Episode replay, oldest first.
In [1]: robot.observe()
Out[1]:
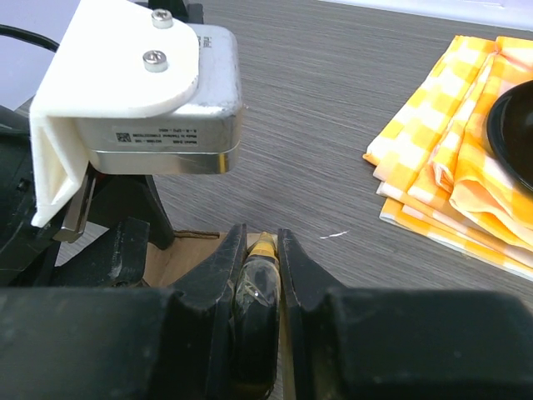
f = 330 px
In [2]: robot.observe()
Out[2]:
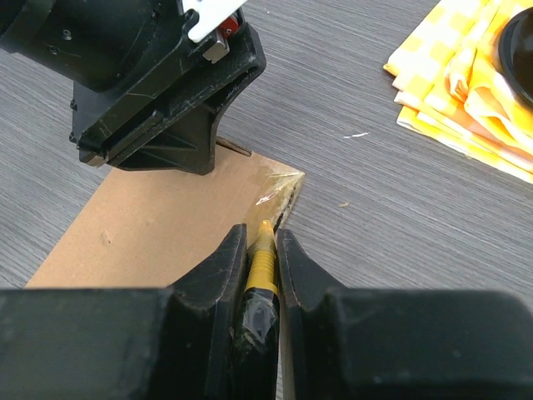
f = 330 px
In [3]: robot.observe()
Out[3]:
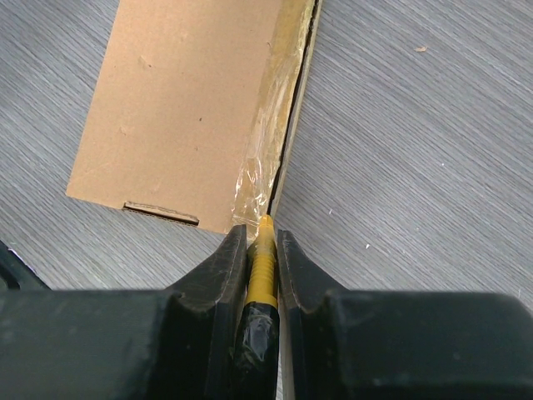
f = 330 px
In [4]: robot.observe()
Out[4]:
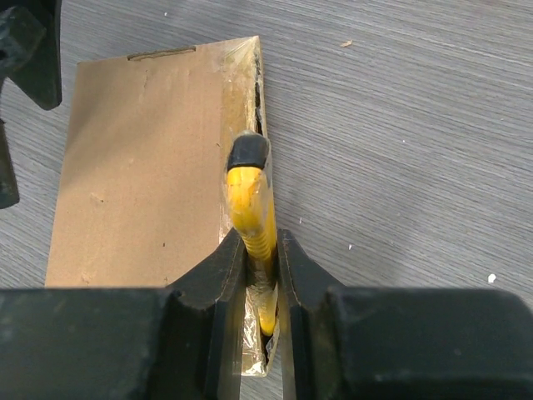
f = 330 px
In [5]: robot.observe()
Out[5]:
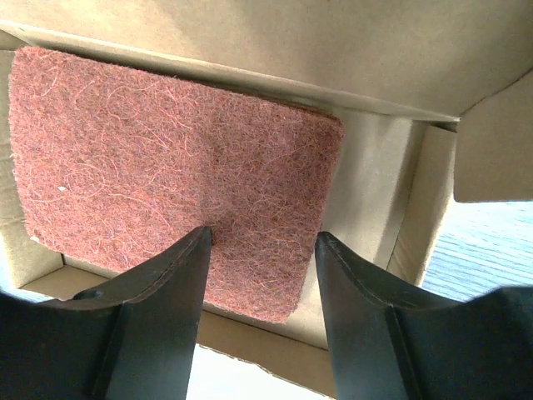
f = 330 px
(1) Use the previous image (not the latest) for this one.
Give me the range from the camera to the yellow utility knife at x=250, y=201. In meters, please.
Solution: From the lens, the yellow utility knife at x=250, y=201 is about 0.081 m away.
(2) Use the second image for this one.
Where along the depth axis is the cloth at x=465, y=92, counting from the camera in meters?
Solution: The distance between the lens and the cloth at x=465, y=92 is 0.269 m.
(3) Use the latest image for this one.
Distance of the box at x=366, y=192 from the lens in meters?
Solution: The distance between the lens and the box at x=366, y=192 is 0.146 m.
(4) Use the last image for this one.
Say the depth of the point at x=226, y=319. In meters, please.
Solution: From where the picture was taken, the point at x=226, y=319 is about 0.190 m away.
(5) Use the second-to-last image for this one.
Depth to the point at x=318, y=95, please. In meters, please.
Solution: The scene depth at the point at x=318, y=95 is 0.230 m.
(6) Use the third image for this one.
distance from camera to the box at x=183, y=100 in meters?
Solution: Looking through the camera, the box at x=183, y=100 is about 0.210 m away.
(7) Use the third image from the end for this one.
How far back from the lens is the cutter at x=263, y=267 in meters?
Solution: The distance between the lens and the cutter at x=263, y=267 is 0.113 m.
